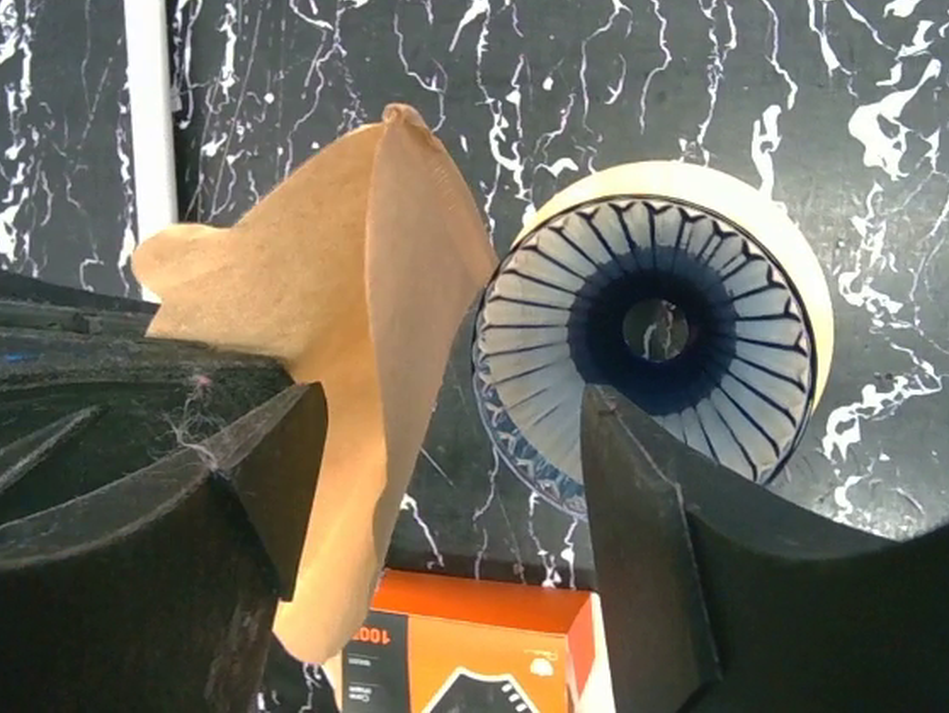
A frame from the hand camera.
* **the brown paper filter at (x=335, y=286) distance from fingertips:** 3.4 cm
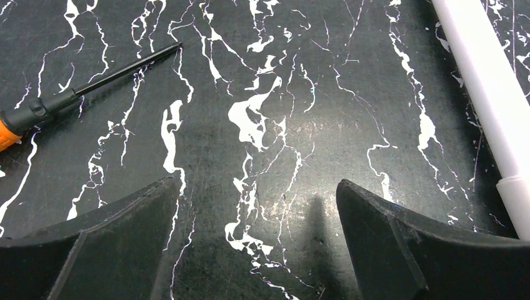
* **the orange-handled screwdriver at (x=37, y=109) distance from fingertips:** 14.8 cm
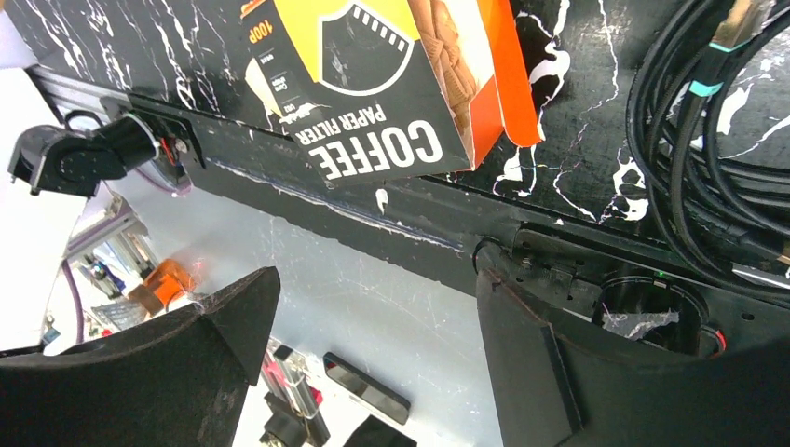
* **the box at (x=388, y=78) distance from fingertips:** 13.0 cm
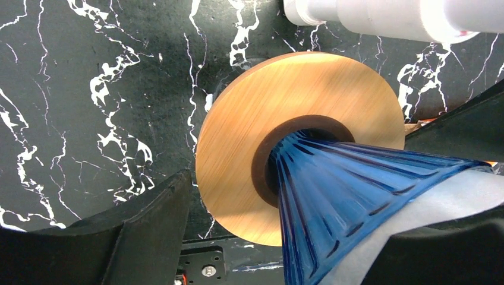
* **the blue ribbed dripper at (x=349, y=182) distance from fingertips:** 7.1 cm
